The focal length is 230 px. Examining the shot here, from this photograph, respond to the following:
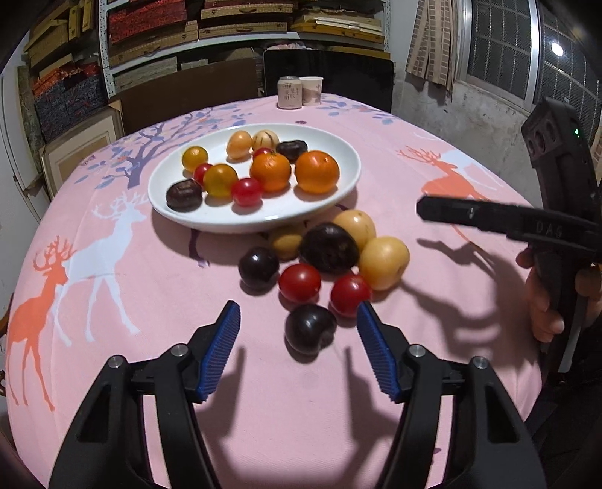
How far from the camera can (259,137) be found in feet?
0.967

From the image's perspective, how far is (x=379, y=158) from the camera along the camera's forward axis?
1.104ft

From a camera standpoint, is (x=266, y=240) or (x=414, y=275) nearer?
(x=414, y=275)

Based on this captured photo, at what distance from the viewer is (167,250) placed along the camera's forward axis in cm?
20.1

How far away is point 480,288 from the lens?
16.9 cm

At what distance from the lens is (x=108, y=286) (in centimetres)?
16.4

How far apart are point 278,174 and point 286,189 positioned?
0.026 metres

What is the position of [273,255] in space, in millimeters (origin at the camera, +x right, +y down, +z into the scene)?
(-18, 6, 175)

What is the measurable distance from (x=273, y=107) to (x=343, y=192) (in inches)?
19.69

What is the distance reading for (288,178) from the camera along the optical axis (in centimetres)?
24.0

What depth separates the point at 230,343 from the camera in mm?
99

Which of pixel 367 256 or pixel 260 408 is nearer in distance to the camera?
pixel 260 408

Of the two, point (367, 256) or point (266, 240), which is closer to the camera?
point (367, 256)

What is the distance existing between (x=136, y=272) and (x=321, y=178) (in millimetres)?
204

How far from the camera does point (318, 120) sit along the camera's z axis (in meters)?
0.467

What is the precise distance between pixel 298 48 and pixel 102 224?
146.8 cm

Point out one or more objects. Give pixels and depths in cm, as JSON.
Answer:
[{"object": "pink deer tablecloth", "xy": [433, 158], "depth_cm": 35.4}, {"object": "white plate", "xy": [211, 222], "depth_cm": 16.9}]

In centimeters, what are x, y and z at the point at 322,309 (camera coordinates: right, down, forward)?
(1.5, 3.8, 13.9)
